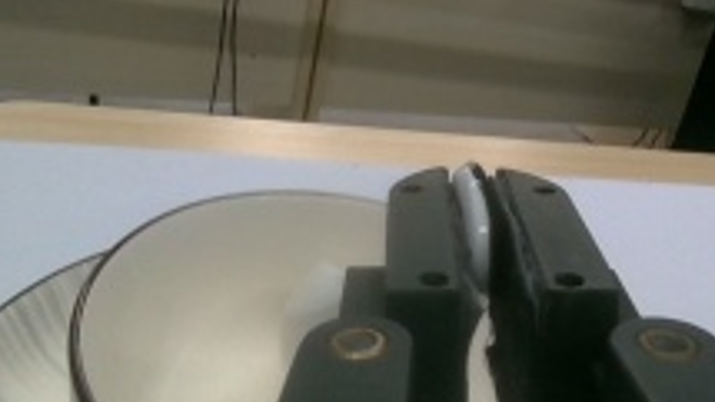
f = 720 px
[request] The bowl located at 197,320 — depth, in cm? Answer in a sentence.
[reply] From the viewpoint of this photo, the bowl located at 197,320 is 18.8 centimeters away.
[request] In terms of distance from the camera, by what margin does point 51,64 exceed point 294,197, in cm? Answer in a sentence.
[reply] With point 294,197 set to zero depth, point 51,64 sits at 111.6 centimeters.
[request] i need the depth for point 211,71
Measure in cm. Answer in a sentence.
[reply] Seen from the camera, point 211,71 lies at a depth of 140.3 centimeters.
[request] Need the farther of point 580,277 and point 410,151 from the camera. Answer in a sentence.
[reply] Looking at point 580,277 and point 410,151, the one further back is point 410,151.
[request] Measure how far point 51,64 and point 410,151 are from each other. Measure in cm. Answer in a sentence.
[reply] The distance from point 51,64 to point 410,151 is 104.1 centimeters.
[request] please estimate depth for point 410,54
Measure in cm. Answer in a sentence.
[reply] Point 410,54 is at a depth of 153.5 centimeters.
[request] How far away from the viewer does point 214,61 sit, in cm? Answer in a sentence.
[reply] Measured from the camera, point 214,61 is 139.5 centimeters away.
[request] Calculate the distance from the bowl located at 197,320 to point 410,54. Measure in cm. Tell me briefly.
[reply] Straight-line distance, the bowl located at 197,320 to point 410,54: 139.9 centimeters.
